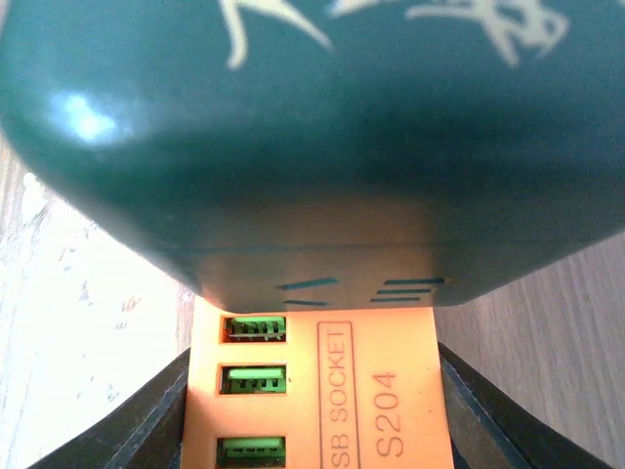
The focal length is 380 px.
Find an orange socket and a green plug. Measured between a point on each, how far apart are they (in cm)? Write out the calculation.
Orange socket: at (312, 391), depth ~ 7.8 cm
Green plug: at (312, 137), depth ~ 3.4 cm
Gap across the image ~ 4.0 cm
Depth gap = 7.8 - 3.4 = 4.4 cm
Distance = sqrt(gap across the image**2 + depth gap**2) = sqrt(4.0**2 + 4.4**2) = 5.9 cm
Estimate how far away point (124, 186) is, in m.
0.04
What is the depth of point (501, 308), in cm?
12.0
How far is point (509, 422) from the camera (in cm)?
6.4
